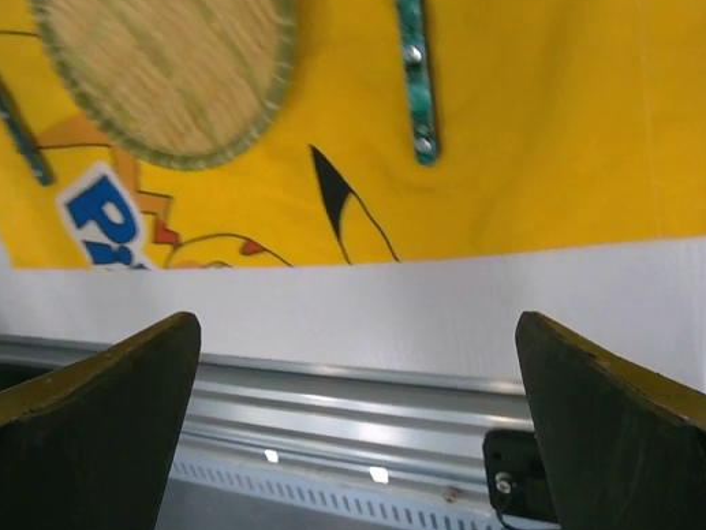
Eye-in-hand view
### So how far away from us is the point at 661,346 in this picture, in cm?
About 28.3 centimeters

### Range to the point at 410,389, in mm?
About 371 millimeters

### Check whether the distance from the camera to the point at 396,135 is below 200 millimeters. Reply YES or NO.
NO

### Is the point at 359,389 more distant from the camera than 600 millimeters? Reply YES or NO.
NO

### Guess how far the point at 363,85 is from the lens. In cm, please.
About 27.8 centimeters

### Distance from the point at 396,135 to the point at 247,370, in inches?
About 9.3 inches

